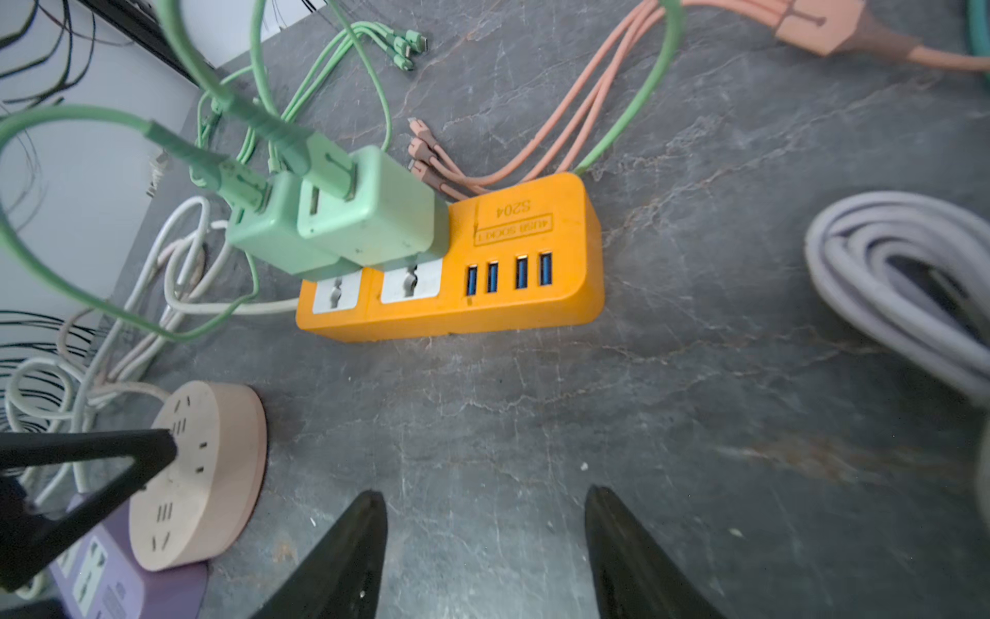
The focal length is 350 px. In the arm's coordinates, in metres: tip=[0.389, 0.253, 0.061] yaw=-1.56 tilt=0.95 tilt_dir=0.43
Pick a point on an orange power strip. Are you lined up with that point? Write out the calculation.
Orange power strip: pixel (456, 290)
Spot straight below the gripper: (542, 487)
Offset right in the image ≈ -0.020 m
Offset up in the image ≈ 0.070 m
Image right, in the arm's axes = (cos(yaw), sin(yaw)) = (cos(-1.56), sin(-1.56)) = (0.011, -1.000)
Image up, in the arm's axes = (-sin(yaw), cos(yaw)) = (1.000, 0.011)
Move = offset right * image right + offset up * image up = -0.020 * (0.011, -1.000) + 0.070 * (1.000, 0.011) = (0.070, 0.021) m
Target = tip + move = (0.389, 0.253) + (0.070, 0.021) = (0.459, 0.274) m
Distance to move = sqrt(0.070^2 + 0.021^2) = 0.073 m
Lined up (within 0.02 m)? 0.073 >= 0.02, so no
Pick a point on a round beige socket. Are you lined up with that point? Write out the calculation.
Round beige socket: pixel (203, 471)
Spot straight below the gripper: (542, 487)
Offset right in the image ≈ -0.191 m
Offset up in the image ≈ 0.003 m
Image right, in the arm's axes = (cos(yaw), sin(yaw)) = (cos(-1.56), sin(-1.56)) = (0.011, -1.000)
Image up, in the arm's axes = (-sin(yaw), cos(yaw)) = (1.000, 0.011)
Move = offset right * image right + offset up * image up = -0.191 * (0.011, -1.000) + 0.003 * (1.000, 0.011) = (0.001, 0.191) m
Target = tip + move = (0.389, 0.253) + (0.001, 0.191) = (0.390, 0.444) m
Distance to move = sqrt(0.001^2 + 0.191^2) = 0.191 m
Lined up (within 0.02 m)? 0.191 >= 0.02, so no
